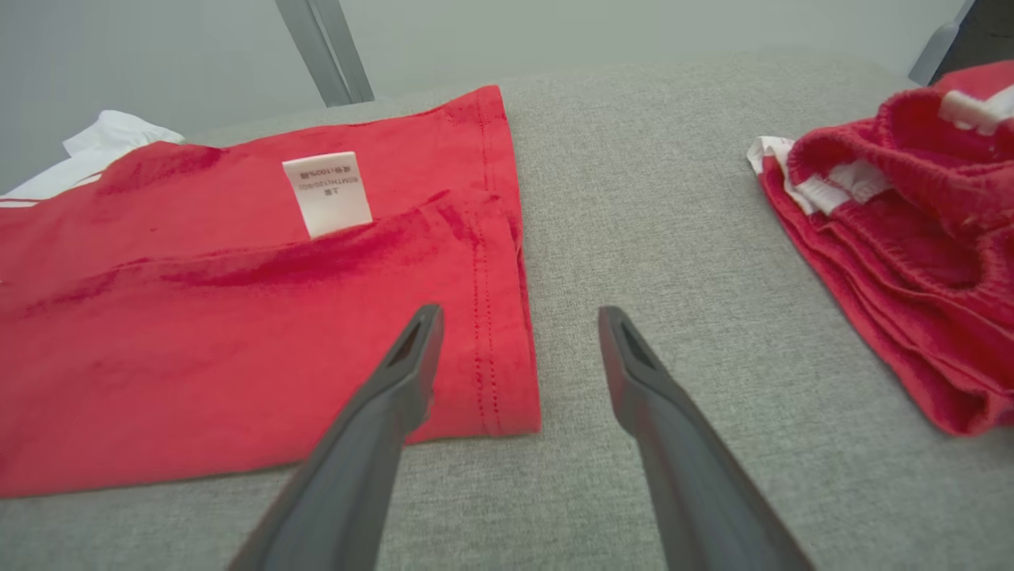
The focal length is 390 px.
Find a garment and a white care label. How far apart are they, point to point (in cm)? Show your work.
Garment: at (202, 327), depth ≈ 16.6 cm
White care label: at (325, 179), depth ≈ 15.3 cm
Offset in the image plane ≈ 8.6 cm
Depth offset = 16.6 - 15.3 = 1.3 cm
Distance = √(offset in the image plane² + depth offset²) = √(8.6² + 1.3²) = 8.7 cm
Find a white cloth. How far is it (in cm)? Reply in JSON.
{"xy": [121, 132], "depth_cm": 29.2}
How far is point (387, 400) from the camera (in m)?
0.075
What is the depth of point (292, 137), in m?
0.263
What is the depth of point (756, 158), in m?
0.211
